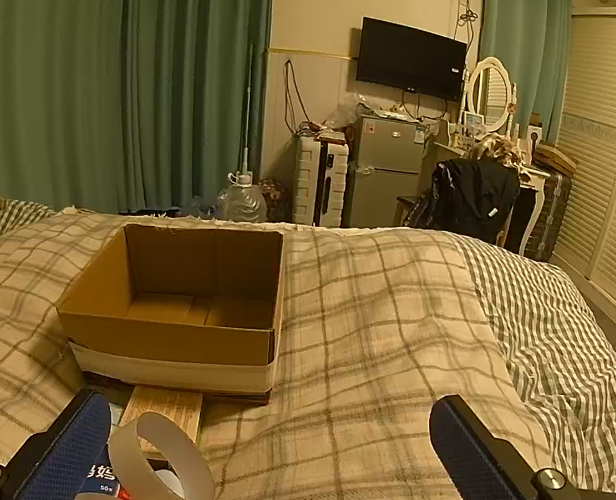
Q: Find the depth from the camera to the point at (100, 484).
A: 0.6 ft
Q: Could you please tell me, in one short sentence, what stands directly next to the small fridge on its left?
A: A light-coloured suitcase stands next to the fridge on its left.
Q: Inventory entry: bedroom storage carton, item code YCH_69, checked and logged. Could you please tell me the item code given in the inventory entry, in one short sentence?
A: The item code is YCH_69.
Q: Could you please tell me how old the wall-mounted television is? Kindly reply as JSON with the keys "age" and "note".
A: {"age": null, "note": "The television's age can't be told from the photo."}
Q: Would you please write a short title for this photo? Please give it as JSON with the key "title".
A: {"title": "A Bedroom Seen Across a Plaid Bed"}
